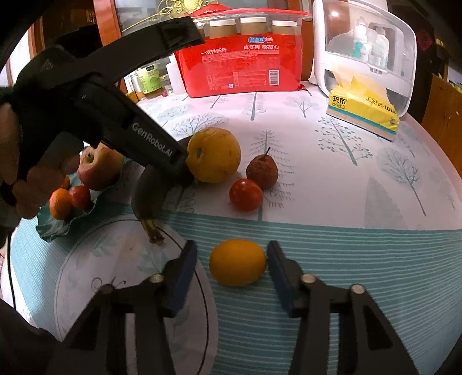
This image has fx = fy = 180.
1. Quick one: is the small red fruit at column 246, row 194 under 6.7 centimeters wide?
Yes
2. Do you think the apple at column 100, row 168 or the small red fruit at column 246, row 194 is closer to the camera?
The nearer one is the small red fruit.
3. Work out how far the yellow tissue pack is from the camera's viewpoint. Measure in centimeters.
Somewhere near 19.9 centimeters.
